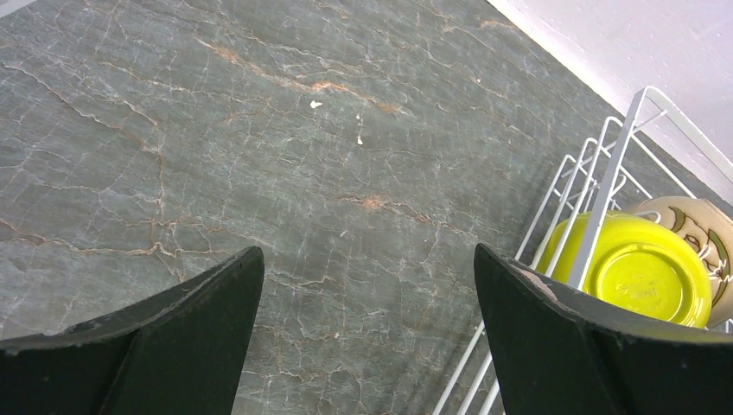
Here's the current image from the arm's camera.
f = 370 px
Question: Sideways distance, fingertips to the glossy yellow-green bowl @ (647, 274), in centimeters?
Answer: right 18 centimeters

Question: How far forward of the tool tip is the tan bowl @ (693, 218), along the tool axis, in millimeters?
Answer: 93 millimeters

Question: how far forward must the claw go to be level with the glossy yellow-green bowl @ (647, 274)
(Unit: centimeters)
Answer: 3 centimeters

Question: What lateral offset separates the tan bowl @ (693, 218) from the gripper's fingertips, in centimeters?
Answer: right 25 centimeters

